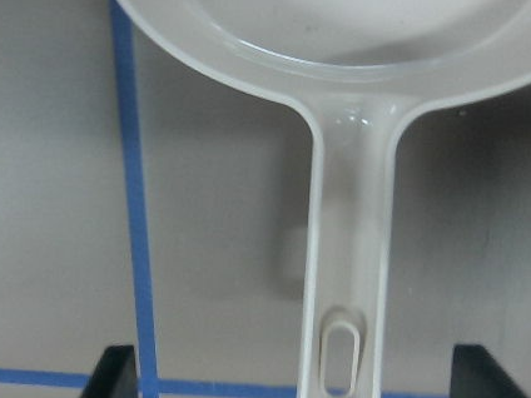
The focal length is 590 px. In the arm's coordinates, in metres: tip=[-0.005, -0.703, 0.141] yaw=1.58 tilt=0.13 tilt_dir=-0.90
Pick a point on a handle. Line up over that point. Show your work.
Handle: at (356, 130)
Where the gripper would land: (305, 264)
Gap right in the image ≈ 0.018 m
Gap up in the image ≈ 0.050 m
Image right, in the arm's axes = (cos(yaw), sin(yaw)) = (cos(1.58), sin(1.58)) = (-0.009, 1.000)
Image up, in the arm's axes = (-sin(yaw), cos(yaw)) = (-1.000, -0.009)
Move = gap right · image right + gap up · image up = 0.018 · (-0.009, 1.000) + 0.050 · (-1.000, -0.009) = (-0.050, 0.018) m
New position = tip + move = (-0.005, -0.703) + (-0.050, 0.018) = (-0.055, -0.685) m
Distance to move = √((-0.050)² + 0.018²) = 0.053 m
Already lined up (within 0.02 m)? 0.053 ≥ 0.02, so no
